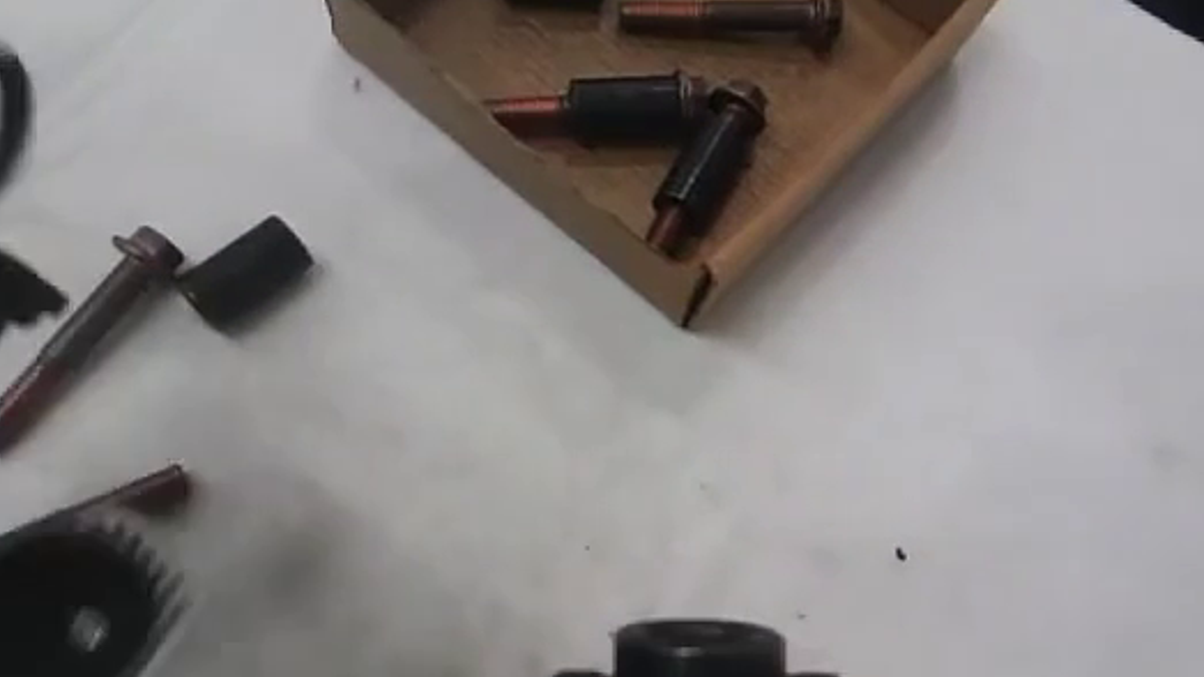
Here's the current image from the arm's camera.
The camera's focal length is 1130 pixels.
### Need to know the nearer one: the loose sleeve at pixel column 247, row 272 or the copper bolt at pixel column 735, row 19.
the loose sleeve

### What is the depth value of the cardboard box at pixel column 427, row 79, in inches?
approx. 13.1 in

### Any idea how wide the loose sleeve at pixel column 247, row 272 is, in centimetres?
approx. 1.9 cm

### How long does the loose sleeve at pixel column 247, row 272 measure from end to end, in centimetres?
approx. 3.4 cm

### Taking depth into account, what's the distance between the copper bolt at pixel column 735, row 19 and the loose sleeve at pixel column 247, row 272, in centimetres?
approx. 17.8 cm

